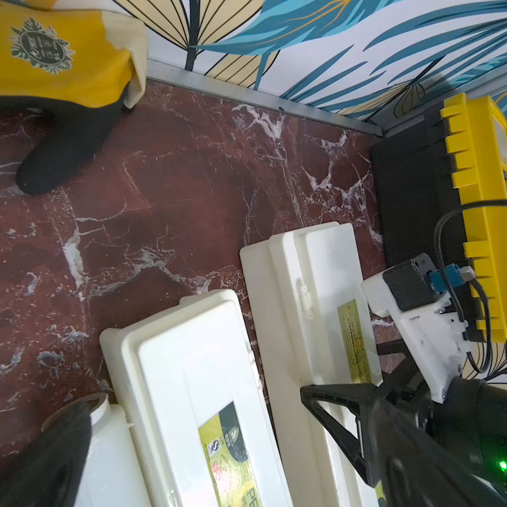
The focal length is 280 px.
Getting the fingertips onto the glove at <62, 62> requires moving 5.0 inches to the left, 4.4 inches up and 7.6 inches forward.
